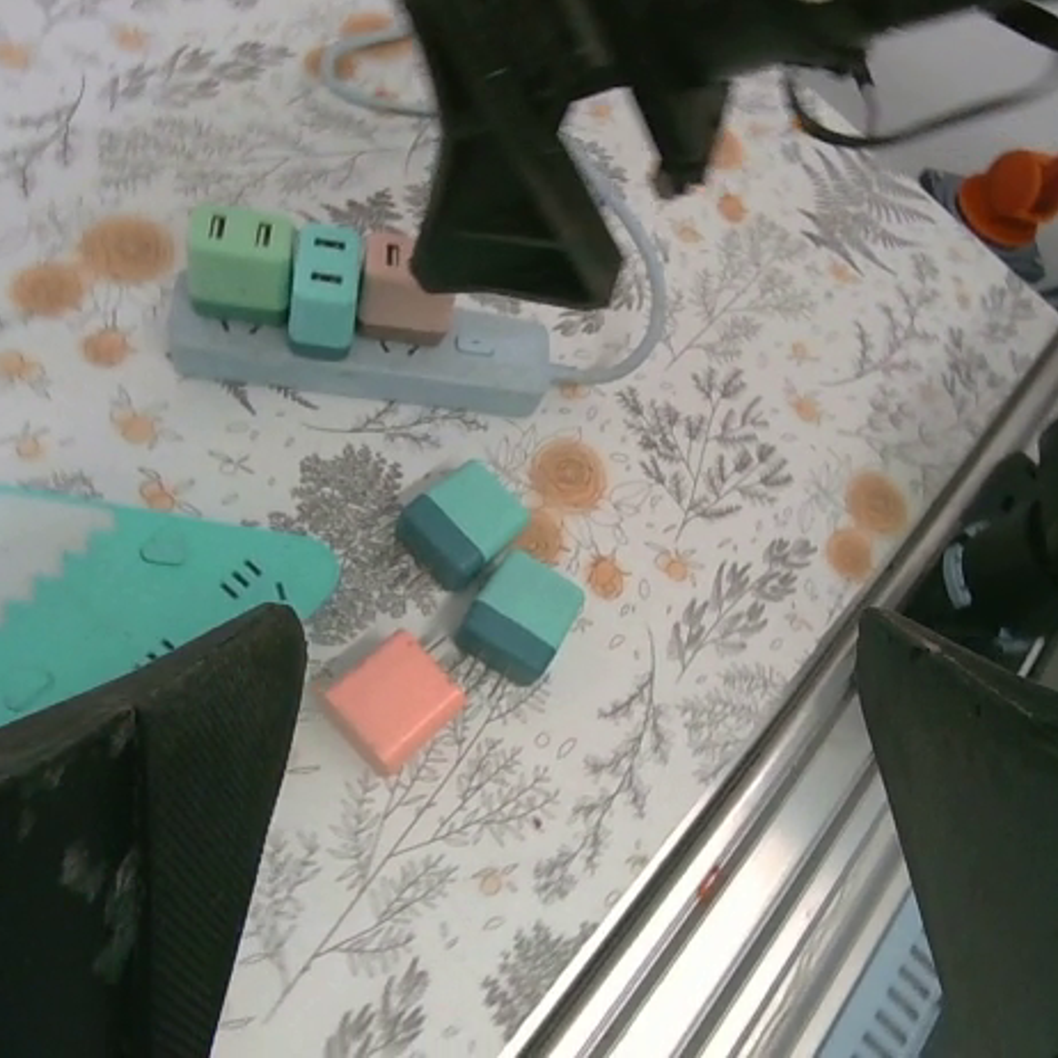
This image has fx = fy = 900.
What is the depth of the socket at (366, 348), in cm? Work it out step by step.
Real span ≈ 17.4 cm
Edges: (167, 324), (551, 371)
Apparent span = √((551 − 167)² + (371 − 324)²) = 387 px
Depth = focal length × real span ÷ apparent span = 900 × 17.4 ÷ 387 = 40.5 cm
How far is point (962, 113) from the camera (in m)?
0.641
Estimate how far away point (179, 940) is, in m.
0.105
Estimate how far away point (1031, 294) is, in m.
0.629
